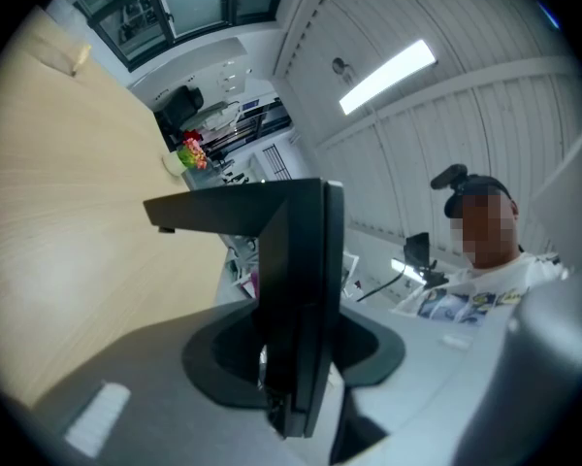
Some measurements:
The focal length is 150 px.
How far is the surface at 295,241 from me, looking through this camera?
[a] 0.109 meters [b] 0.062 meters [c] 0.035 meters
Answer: [b]
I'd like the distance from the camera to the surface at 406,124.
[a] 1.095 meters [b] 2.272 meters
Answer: [a]
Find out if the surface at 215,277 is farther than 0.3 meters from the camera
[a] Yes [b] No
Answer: [a]
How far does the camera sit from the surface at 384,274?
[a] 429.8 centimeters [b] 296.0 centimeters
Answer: [b]
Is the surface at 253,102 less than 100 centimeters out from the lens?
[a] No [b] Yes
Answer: [a]
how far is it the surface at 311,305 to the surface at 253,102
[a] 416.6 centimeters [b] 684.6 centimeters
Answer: [a]
